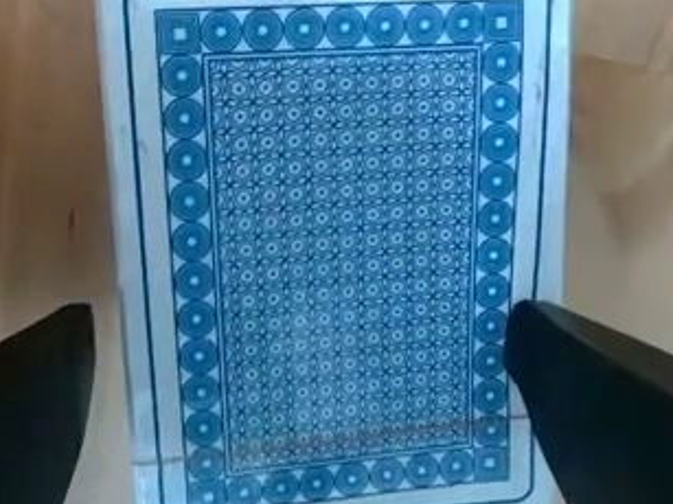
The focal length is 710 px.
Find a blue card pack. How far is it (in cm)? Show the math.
Position in the image: (334, 233)
Opposite edges: (116, 256), (563, 239)
Size in pixels = √((563 - 116)² + (256 - 239)²) = 447 px
Real size ≈ 6.3 cm
Depth = focal length · real size / size in pixels = 710 · 6.3 / 447 = 10.0 cm
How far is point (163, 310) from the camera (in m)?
0.097
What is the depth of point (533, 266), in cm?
10.2
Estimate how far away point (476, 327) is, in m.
0.102
